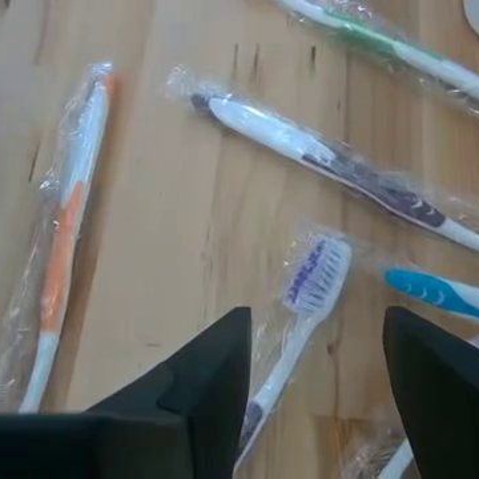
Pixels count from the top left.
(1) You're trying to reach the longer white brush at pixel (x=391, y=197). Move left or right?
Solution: Right for the longer white brush at pixel (x=391, y=197).
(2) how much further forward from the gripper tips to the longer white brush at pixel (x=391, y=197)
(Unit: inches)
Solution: 2.8 inches.
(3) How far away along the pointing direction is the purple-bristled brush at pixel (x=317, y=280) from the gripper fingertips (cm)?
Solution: 4.4 centimetres.
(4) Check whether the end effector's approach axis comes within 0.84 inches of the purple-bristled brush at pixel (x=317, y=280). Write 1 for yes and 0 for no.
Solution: 1
